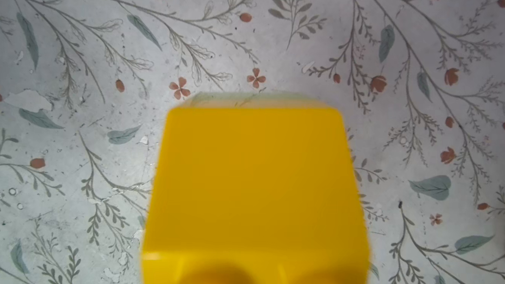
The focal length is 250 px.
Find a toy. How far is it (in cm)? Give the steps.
Position in the image: (292, 259)
Edges: (146, 229), (365, 229)
Span in pixels = 365 - 146 = 219 px
Real span ≈ 5.1 cm
Depth = focal length × real span / span in pixels = 250 × 5.1 / 219 = 5.8 cm
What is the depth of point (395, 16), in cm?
17.6
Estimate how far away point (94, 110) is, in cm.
18.4
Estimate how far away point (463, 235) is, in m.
0.208
